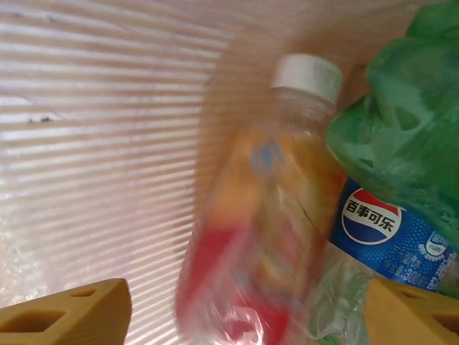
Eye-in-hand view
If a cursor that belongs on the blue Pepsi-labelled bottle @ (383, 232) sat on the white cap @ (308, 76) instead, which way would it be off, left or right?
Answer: left
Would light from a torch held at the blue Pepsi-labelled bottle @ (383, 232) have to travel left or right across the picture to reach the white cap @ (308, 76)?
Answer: left
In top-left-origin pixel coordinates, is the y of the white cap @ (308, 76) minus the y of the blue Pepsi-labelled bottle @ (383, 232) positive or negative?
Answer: negative
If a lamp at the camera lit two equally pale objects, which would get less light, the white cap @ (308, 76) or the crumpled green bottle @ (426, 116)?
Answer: the white cap
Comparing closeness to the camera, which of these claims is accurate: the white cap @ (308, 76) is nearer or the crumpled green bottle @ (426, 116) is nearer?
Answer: the crumpled green bottle is nearer
